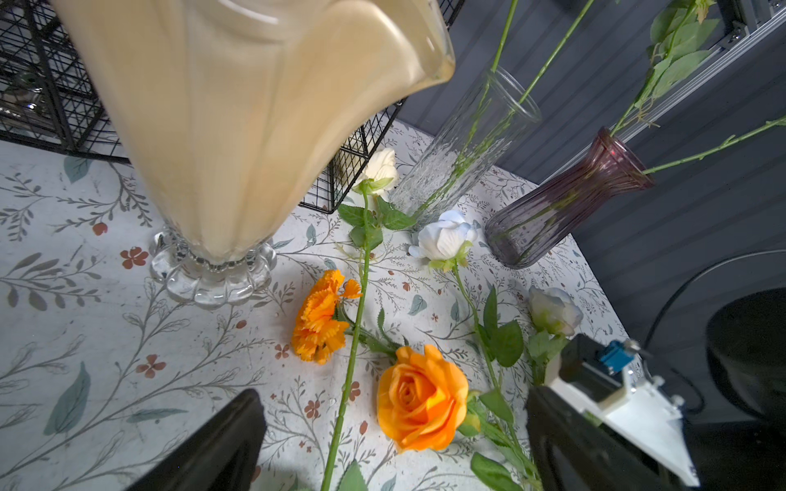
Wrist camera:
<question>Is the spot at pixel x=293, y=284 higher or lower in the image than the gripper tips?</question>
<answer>Higher</answer>
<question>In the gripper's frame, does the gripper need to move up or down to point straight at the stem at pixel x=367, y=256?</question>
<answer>Down</answer>
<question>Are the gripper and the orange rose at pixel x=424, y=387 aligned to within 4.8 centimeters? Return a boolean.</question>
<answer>False</answer>
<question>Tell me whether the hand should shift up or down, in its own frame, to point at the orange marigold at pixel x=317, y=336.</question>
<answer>Down</answer>
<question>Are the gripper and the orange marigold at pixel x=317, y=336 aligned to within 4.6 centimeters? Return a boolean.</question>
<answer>False</answer>
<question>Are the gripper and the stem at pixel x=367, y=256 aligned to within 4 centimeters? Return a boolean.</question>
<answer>False</answer>
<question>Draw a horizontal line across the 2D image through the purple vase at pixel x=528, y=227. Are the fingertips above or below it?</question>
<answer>Below</answer>
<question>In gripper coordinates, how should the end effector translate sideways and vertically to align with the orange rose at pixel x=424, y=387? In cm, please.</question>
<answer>Right: 2.3 centimeters, then down: 8.6 centimeters</answer>
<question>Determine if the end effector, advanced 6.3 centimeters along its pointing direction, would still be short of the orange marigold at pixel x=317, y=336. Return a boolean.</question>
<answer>True</answer>
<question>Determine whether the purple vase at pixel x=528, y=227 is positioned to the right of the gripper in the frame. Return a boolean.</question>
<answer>True</answer>
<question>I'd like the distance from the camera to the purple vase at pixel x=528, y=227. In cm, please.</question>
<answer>Roughly 43.8 centimeters</answer>
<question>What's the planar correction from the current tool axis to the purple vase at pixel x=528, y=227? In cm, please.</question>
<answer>Right: 21.6 centimeters, then down: 8.6 centimeters</answer>
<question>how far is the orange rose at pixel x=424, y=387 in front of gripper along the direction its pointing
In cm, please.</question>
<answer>Roughly 7.0 centimeters</answer>
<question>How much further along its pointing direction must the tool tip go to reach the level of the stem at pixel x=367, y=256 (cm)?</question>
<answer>Roughly 19.8 centimeters</answer>
